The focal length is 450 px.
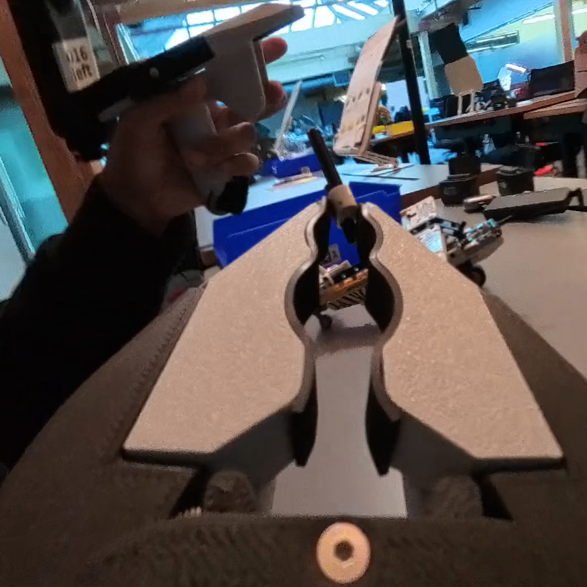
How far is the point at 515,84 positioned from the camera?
4417 millimetres

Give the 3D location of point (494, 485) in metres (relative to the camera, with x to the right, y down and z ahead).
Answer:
(0.028, 0.026, 0.061)

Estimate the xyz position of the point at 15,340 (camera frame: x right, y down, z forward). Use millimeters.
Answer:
(-202, 31, 368)

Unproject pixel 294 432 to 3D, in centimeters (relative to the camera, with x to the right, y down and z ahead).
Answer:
(0.1, 2.1, 7.4)

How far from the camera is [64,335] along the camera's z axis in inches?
14.50

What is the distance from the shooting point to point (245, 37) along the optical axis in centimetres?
27.0

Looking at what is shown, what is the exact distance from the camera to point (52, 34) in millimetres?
285

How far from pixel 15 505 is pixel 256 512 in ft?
0.10

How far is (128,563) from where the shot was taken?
0.06m

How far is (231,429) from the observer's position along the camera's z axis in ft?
0.23

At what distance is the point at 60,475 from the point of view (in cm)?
6.9

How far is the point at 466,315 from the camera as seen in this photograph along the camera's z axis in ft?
0.28

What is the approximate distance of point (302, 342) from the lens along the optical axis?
0.08 m
